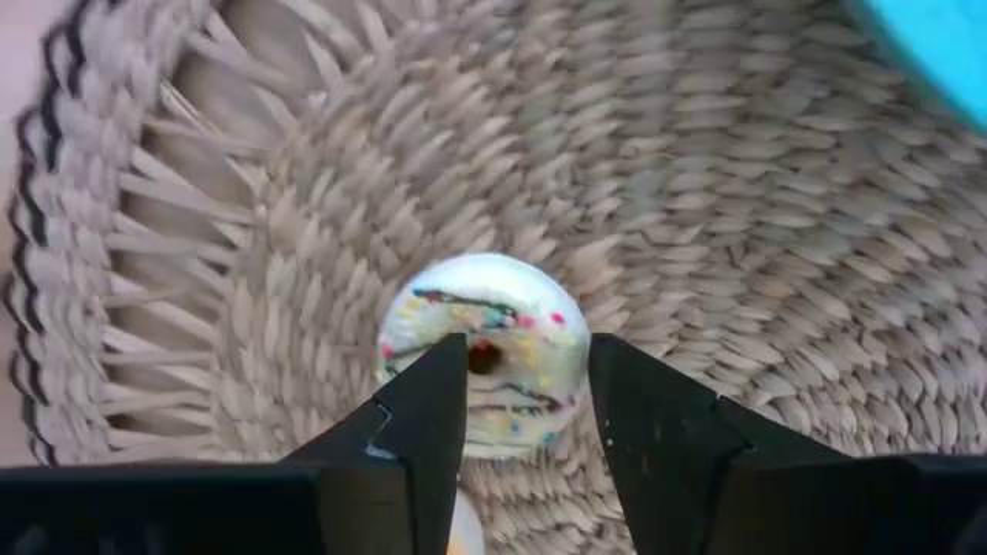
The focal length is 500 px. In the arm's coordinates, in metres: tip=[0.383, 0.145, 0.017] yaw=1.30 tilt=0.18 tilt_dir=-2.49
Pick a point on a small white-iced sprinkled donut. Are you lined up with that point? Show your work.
Small white-iced sprinkled donut: at (486, 322)
Going straight down, the gripper lands at: (539, 358)
Error right in the picture: about -0.011 m
Error up in the picture: about 0.008 m
Picture right, in the arm's axes = (cos(yaw), sin(yaw)) = (cos(1.30), sin(1.30)) = (0.267, 0.964)
Picture up, in the arm's axes = (-sin(yaw), cos(yaw)) = (-0.964, 0.267)
Move = error right * picture right + error up * picture up = -0.011 * (0.267, 0.964) + 0.008 * (-0.964, 0.267) = (-0.011, -0.008) m
Goal = tip + move = (0.383, 0.145) + (-0.011, -0.008) = (0.372, 0.137) m
Length of the move = sqrt((-0.011)^2 + (-0.008)^2) = 0.014 m
Lined up (within 0.02 m)? 0.014 < 0.02, so yes
